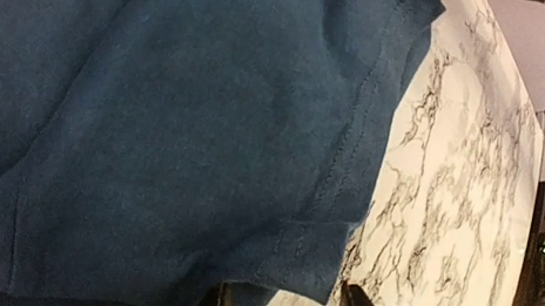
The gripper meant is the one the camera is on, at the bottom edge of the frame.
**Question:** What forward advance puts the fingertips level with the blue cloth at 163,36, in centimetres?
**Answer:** 5.7cm.

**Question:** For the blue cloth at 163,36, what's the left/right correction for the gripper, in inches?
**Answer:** Left by 1.5in.

